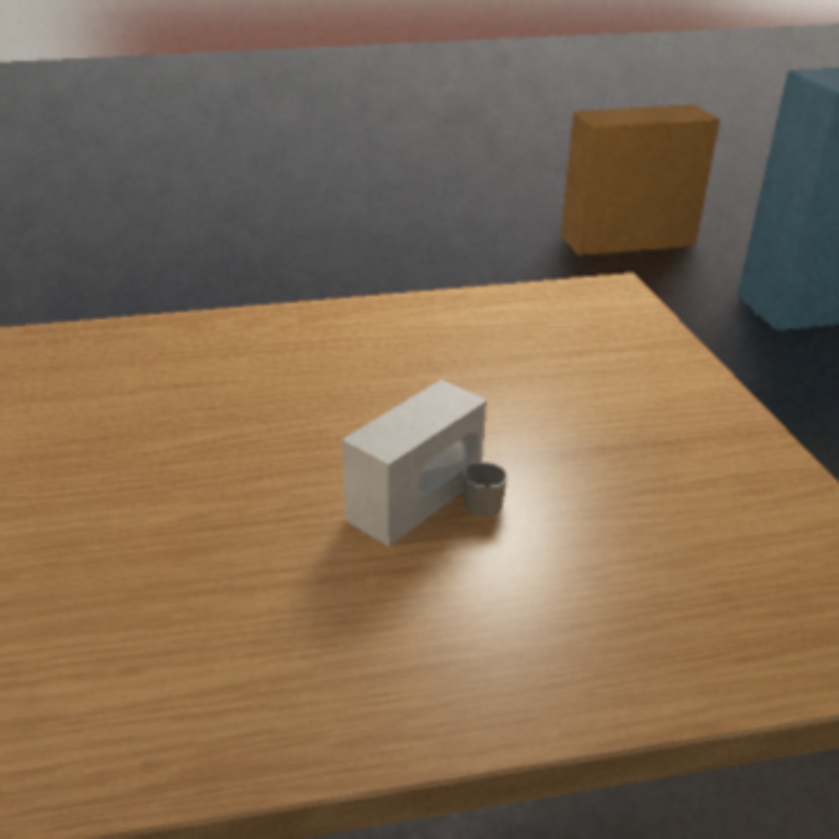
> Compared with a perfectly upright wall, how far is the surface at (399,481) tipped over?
0°
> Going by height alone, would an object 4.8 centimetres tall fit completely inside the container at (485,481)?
nope
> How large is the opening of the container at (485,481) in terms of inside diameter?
2.8 centimetres
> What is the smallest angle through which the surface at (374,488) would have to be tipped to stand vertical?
0°
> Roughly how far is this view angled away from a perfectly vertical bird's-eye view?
57°
